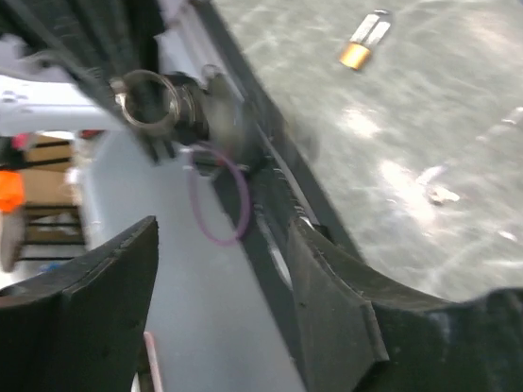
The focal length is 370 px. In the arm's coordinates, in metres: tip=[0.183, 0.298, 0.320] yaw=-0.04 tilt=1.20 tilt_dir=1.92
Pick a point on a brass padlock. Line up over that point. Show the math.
Brass padlock: at (375, 25)
Spot straight below the gripper: (452, 232)
Offset right in the picture ≈ -0.061 m
Offset up in the picture ≈ 0.248 m
Picture right, in the arm's axes = (cos(yaw), sin(yaw)) = (cos(-0.04), sin(-0.04)) = (0.999, -0.040)
Picture up, in the arm's axes = (-sin(yaw), cos(yaw)) = (0.040, 0.999)
Move = offset right × picture right + offset up × picture up = -0.061 × (0.999, -0.040) + 0.248 × (0.040, 0.999) = (-0.051, 0.250) m
Goal = tip + move = (0.183, 0.298) + (-0.051, 0.250) = (0.132, 0.548) m
Length of the move = √((-0.051)² + 0.250²) = 0.255 m
Lined up to begin with (within 0.02 m)? 0.255 ≥ 0.02, so no
